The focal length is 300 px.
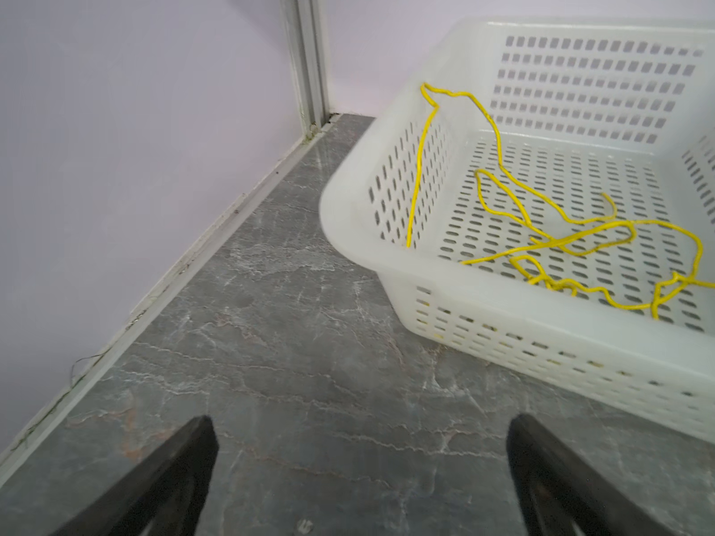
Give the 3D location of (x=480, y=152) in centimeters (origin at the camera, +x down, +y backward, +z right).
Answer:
(-12.1, -33.6, 13.7)

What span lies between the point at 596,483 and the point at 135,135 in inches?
13.22

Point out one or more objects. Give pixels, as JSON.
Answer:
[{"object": "yellow cable", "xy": [572, 237]}]

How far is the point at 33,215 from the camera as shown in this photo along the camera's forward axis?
201 millimetres

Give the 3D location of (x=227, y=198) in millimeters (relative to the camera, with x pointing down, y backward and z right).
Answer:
(-79, -366, -158)

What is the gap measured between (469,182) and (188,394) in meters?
0.29

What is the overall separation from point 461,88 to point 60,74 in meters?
0.33

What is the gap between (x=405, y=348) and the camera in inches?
7.97

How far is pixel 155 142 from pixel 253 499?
275mm

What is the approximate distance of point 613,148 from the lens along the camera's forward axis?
315mm

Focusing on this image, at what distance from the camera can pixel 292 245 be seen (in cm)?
26.9

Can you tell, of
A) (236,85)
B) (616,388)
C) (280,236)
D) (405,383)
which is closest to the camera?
(616,388)

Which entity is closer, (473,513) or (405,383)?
(473,513)

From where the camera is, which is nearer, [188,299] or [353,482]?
[353,482]

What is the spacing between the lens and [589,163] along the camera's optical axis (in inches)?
12.15

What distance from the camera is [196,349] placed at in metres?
0.21

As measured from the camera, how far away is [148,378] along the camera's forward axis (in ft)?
0.66

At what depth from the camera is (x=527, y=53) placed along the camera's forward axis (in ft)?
1.02
